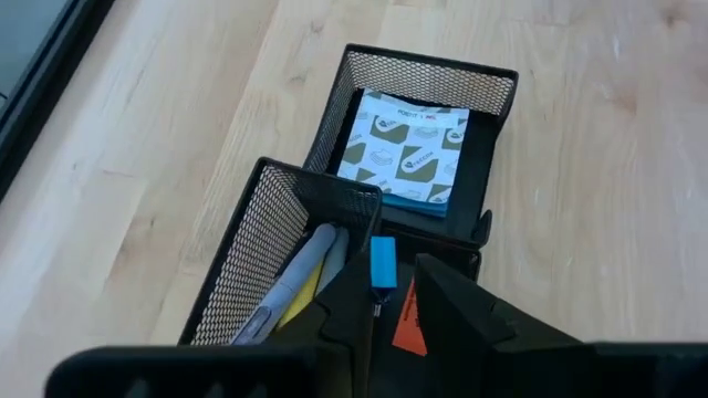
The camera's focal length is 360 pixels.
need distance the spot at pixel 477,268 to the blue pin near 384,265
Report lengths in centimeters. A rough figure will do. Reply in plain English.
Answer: The direct distance between the spot at pixel 477,268 and the blue pin near 384,265 works out to 11 centimeters.
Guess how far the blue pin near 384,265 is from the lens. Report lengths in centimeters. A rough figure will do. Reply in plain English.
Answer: The distance between the lens and the blue pin near 384,265 is 10 centimeters.
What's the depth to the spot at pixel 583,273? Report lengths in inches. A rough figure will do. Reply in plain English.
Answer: Along the camera's viewing axis, the spot at pixel 583,273 is 8 inches out.
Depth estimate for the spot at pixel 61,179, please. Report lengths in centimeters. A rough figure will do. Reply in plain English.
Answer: Relative to the camera, the spot at pixel 61,179 sits at a depth of 27 centimeters.
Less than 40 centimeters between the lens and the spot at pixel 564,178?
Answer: yes
